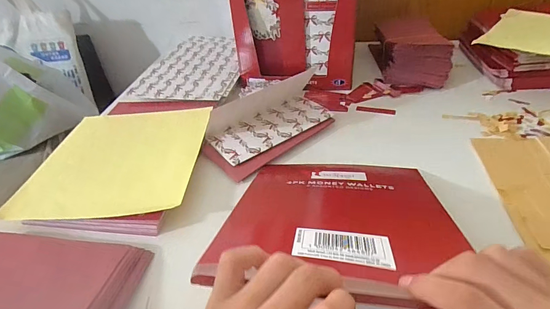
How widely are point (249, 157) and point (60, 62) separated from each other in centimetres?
61.4

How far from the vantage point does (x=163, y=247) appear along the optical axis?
361 millimetres

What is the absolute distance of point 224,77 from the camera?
62.3cm

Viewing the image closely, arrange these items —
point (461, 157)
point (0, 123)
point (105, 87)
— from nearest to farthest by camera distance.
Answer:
point (461, 157), point (0, 123), point (105, 87)

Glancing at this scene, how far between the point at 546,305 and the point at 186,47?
2.432 ft

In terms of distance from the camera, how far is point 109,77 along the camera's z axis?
3.068 feet

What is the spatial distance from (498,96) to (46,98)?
835 mm

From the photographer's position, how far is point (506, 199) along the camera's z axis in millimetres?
370

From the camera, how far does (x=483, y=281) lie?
0.175 metres

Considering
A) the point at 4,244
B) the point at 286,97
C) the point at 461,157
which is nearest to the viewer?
the point at 4,244

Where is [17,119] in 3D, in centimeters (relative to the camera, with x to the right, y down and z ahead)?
(-52.0, -7.0, 69.2)

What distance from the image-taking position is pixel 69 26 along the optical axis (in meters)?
0.771

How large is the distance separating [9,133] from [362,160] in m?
0.702

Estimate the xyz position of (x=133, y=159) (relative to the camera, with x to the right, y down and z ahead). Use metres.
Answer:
(-0.187, 0.007, 0.455)

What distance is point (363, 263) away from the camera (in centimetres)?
23.2

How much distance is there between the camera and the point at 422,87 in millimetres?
584

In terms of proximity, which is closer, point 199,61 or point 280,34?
point 280,34

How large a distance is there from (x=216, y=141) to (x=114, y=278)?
0.224m

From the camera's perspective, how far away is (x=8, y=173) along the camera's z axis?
663 mm

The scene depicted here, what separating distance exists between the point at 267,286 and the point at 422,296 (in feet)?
0.276

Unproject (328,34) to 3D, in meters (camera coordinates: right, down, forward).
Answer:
(0.087, -0.196, 0.559)

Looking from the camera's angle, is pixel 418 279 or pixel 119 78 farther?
pixel 119 78

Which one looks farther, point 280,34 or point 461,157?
point 280,34
